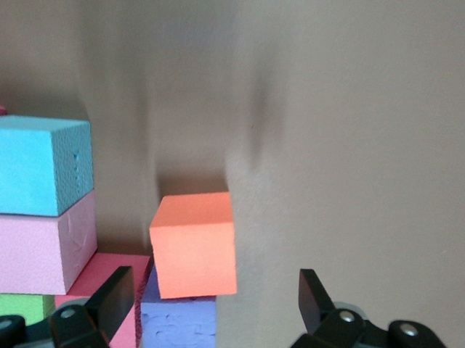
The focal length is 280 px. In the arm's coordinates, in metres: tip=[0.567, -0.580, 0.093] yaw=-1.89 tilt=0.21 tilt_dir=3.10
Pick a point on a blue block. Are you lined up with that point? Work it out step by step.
Blue block: pixel (46, 152)
Going straight down, the gripper lands at: (217, 260)
Gap right in the picture ≈ -0.105 m
Gap up in the picture ≈ 0.074 m
Picture right, in the arm's axes = (cos(yaw), sin(yaw)) = (cos(-1.89), sin(-1.89)) = (-0.314, -0.949)
Picture up, in the arm's axes = (-sin(yaw), cos(yaw)) = (0.949, -0.314)
Move = gap right × picture right + gap up × picture up = -0.105 × (-0.314, -0.949) + 0.074 × (0.949, -0.314) = (0.103, 0.076) m
New position = tip + move = (0.567, -0.580) + (0.103, 0.076) = (0.670, -0.504) m
Distance to move = √(0.103² + 0.076²) = 0.128 m
Lined up (within 0.02 m)? 0.128 ≥ 0.02, so no
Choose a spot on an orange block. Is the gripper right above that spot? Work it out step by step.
Orange block: pixel (192, 225)
Going straight down, the gripper lands at: (217, 260)
Gap right in the picture ≈ -0.014 m
Gap up in the picture ≈ 0.027 m
Picture right, in the arm's axes = (cos(yaw), sin(yaw)) = (cos(-1.89), sin(-1.89)) = (-0.314, -0.949)
Picture up, in the arm's axes = (-sin(yaw), cos(yaw)) = (0.949, -0.314)
Move = gap right × picture right + gap up × picture up = -0.014 × (-0.314, -0.949) + 0.027 × (0.949, -0.314) = (0.030, 0.005) m
New position = tip + move = (0.567, -0.580) + (0.030, 0.005) = (0.597, -0.575) m
Distance to move = √(0.030² + 0.005²) = 0.030 m
Lined up (within 0.02 m)? 0.030 ≥ 0.02, so no
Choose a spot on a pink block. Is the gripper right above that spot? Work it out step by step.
Pink block: pixel (46, 251)
Going straight down, the gripper lands at: (217, 260)
Gap right in the picture ≈ -0.118 m
Gap up in the picture ≈ 0.004 m
Picture right, in the arm's axes = (cos(yaw), sin(yaw)) = (cos(-1.89), sin(-1.89)) = (-0.314, -0.949)
Picture up, in the arm's axes = (-sin(yaw), cos(yaw)) = (0.949, -0.314)
Move = gap right × picture right + gap up × picture up = -0.118 × (-0.314, -0.949) + 0.004 × (0.949, -0.314) = (0.041, 0.111) m
New position = tip + move = (0.567, -0.580) + (0.041, 0.111) = (0.608, -0.469) m
Distance to move = √(0.041² + 0.111²) = 0.118 m
Lined up (within 0.02 m)? 0.118 ≥ 0.02, so no
